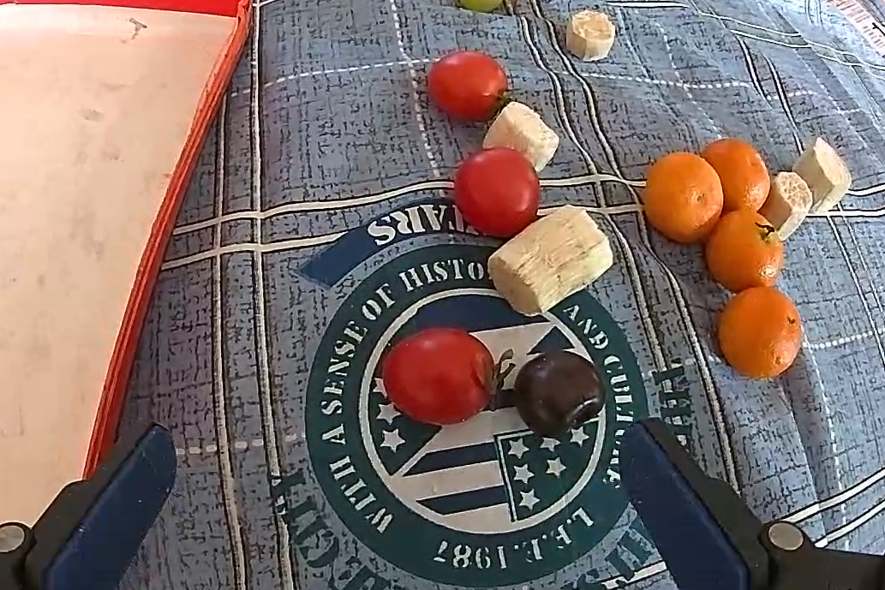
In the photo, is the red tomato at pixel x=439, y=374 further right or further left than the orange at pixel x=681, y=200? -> left
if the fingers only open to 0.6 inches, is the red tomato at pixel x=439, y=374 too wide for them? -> Yes
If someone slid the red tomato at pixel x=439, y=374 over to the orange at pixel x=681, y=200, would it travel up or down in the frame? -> up
